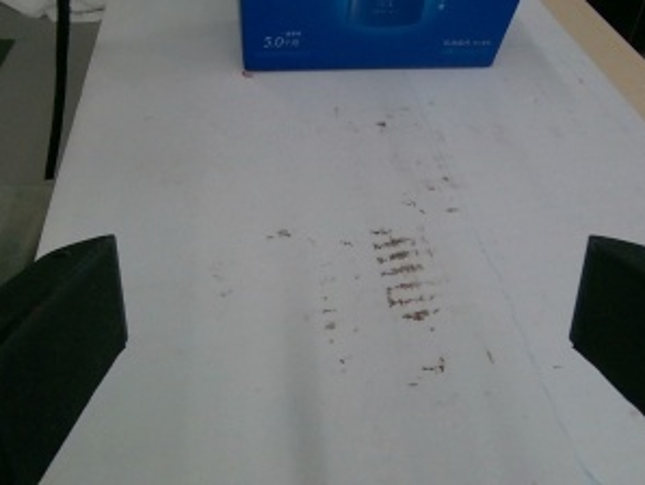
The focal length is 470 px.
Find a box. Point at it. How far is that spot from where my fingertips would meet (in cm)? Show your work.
Where the fingertips would meet: pixel (341, 252), depth ≈ 11.2 cm
Box: pixel (332, 16), depth ≈ 40.4 cm
Forward = object depth − fingertip depth = 40.4 − 11.2 = 29.2 cm
Right of the fingertips ≈ 1.5 cm
Down from the fingertips ≈ -18.6 cm
Straight-line distance = √(forward² + right² + down²) = √(29.2² + 1.5² + (-18.6)²) = 34.7 cm
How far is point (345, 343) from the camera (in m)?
0.276
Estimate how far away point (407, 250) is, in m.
0.321
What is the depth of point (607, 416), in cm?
25.7
